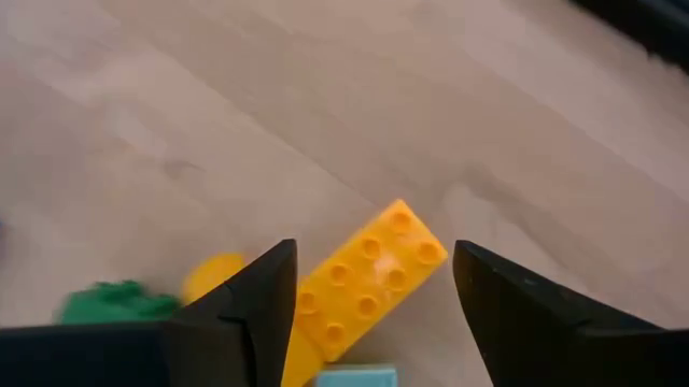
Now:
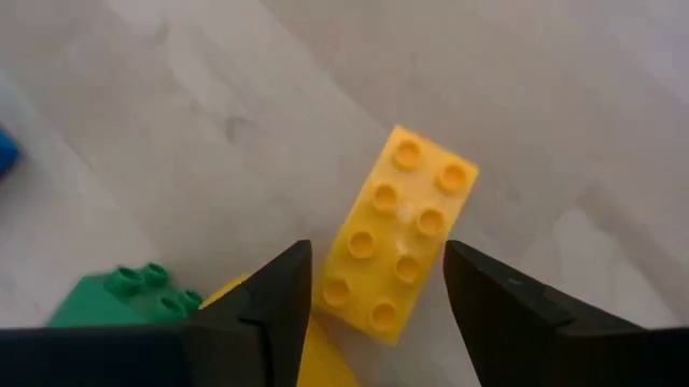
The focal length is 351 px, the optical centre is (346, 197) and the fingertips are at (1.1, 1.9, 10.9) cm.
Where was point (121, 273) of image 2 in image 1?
[103, 287]
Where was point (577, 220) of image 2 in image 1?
[462, 193]
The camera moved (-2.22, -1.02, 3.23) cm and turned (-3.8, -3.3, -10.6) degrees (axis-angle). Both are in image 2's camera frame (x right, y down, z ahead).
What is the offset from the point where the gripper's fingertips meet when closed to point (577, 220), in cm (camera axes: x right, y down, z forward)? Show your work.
Match in image 1: (462, 193)
Lens distortion: small
Without the rotation = (462, 193) rotated by (3.8, 3.3, 10.6) degrees = (486, 193)
Parallax in x = 486 - 577 = -91 px
Pixels from centre = 486 - 346 = 140 px
Depth = (focal length * move right - pixels from centre * move ahead) / parallax = (351 * (-2.22) - 140 * 3.23) / (-91) = (-779.22 - 452.2) / (-91) = -1231.42 / (-91) = 13.5 cm
Right of the camera = (x - centre x) * depth / focal length = (577 - 346) * 13.5 / 351 = 8.9 cm
Down from the camera = (y - centre y) * depth / focal length = (220 - 197) * 13.5 / 351 = 0.9 cm
Offset = (right, down, depth) - fingertips = (8.9, 0.9, 13.5) - (1.1, 1.9, 10.9) = (7.8, -1.0, 2.6) cm
Between the fingers? no
